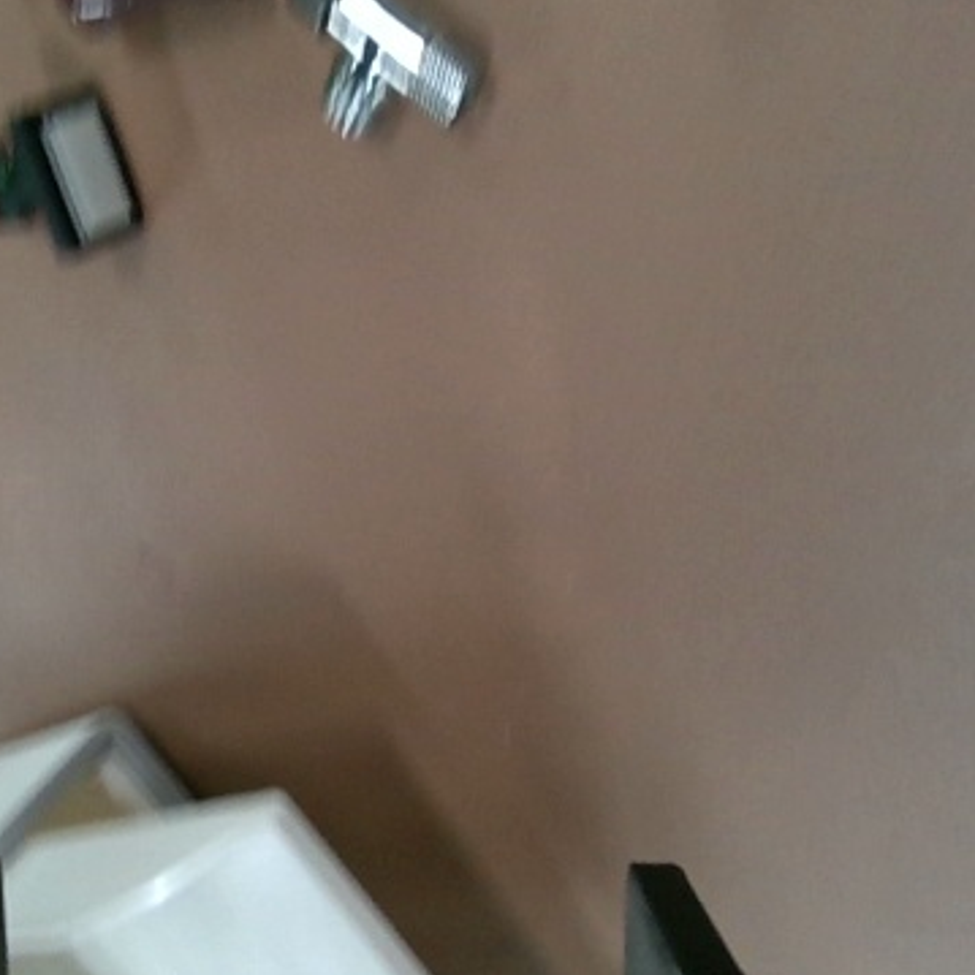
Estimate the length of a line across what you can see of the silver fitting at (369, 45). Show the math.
Real size ~ 3.4 cm
Endpoints: (326, 88), (412, 5)
Size in pixels = sqrt((412 - 326)**2 + (88 - 5)**2) = 120 px
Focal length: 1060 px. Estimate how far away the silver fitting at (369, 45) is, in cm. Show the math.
Depth = focal length * real size / size in pixels = 1060 * 3.4 / 120 = 30.0 cm
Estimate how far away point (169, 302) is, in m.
0.397
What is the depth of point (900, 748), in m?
0.347
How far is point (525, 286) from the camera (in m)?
0.325
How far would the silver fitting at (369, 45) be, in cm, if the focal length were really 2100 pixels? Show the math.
Depth = focal length * real size / size in pixels = 2100 * 3.4 / 120 = 59.5 cm
